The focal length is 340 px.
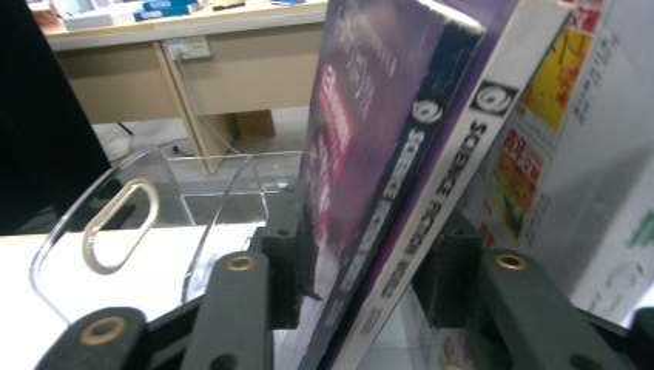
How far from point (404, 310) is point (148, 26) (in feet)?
4.806

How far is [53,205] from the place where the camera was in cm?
134.3

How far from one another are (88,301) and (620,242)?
414 mm

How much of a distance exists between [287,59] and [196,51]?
1.213 ft

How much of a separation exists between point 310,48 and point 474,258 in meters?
1.363

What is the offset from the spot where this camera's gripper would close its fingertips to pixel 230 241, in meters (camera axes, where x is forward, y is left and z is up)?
(0.265, 0.117, -0.056)

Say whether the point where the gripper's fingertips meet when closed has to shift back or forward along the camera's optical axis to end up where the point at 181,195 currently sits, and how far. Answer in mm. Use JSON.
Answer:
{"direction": "forward", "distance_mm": 193}

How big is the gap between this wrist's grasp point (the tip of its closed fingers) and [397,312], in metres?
0.202

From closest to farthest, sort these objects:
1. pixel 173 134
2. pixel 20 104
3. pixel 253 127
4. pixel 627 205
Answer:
pixel 627 205 → pixel 20 104 → pixel 253 127 → pixel 173 134

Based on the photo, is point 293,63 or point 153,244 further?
point 293,63

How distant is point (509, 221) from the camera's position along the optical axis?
0.332ft

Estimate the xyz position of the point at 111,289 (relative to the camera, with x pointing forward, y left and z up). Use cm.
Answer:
(34.5, 22.3, -10.7)

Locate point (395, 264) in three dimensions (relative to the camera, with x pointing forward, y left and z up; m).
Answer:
(0.069, -0.014, -0.016)

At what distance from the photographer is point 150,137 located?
2.140 meters

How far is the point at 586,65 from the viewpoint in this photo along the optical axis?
68mm

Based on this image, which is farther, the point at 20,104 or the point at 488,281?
the point at 20,104

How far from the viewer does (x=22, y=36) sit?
1035 mm

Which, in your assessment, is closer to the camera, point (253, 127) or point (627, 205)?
point (627, 205)

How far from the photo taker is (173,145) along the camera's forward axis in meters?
1.996

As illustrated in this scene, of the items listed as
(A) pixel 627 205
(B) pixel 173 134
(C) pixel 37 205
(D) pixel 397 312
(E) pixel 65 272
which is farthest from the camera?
(B) pixel 173 134

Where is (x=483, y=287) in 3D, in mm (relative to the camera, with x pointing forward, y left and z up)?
(66, -31, -20)

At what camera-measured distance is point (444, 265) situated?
7.5 cm

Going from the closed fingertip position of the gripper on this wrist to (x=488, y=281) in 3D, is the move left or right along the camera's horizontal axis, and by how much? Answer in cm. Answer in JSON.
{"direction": "right", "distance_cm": 2.2}

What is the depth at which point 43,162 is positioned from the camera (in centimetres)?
122.4

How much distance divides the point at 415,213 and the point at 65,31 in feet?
5.960

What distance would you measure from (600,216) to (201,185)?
0.287 m

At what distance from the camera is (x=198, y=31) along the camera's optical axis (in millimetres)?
1300
